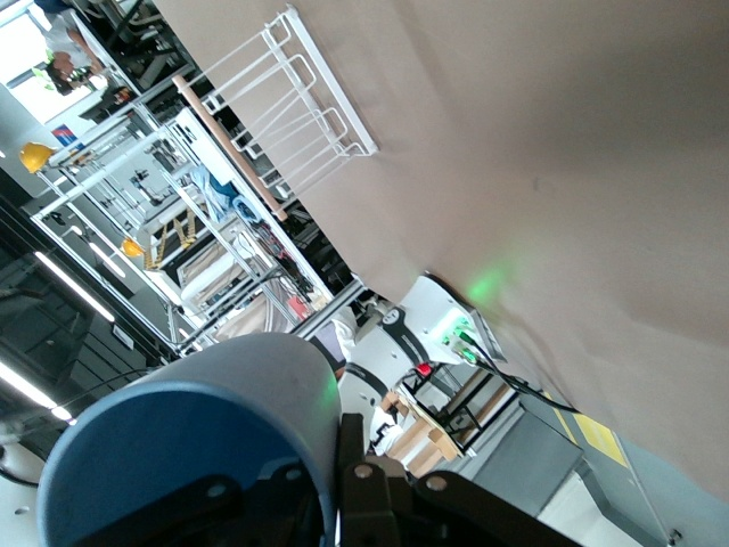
Relative to the camera, the spot at (x=652, y=402) sits at a depth of 59 cm.
Measured from the camera, the farther of the cup seen at (x=194, y=445) and the spot at (x=219, y=519) is the cup seen at (x=194, y=445).
Of the spot at (x=179, y=482) and the spot at (x=302, y=424), the lower depth value goes to the spot at (x=302, y=424).
The camera depth at the spot at (x=136, y=442) is 15 cm.
When the spot at (x=698, y=347) and the spot at (x=398, y=255) are compared by distance to the camera, the closer is the spot at (x=698, y=347).
The distance separating the cup seen at (x=194, y=445) and the spot at (x=136, y=442) is roughly 3 cm.
